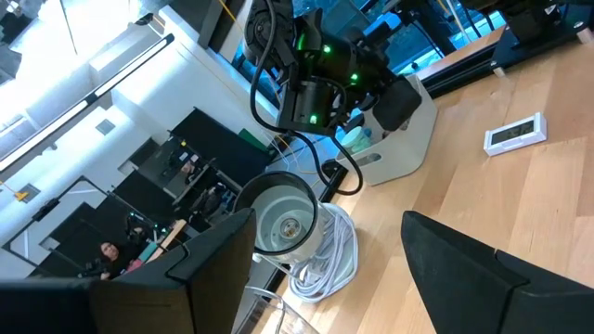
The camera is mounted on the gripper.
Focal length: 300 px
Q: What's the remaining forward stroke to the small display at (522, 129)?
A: About 25.3 cm.
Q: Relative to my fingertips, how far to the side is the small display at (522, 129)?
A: 25.4 cm right.
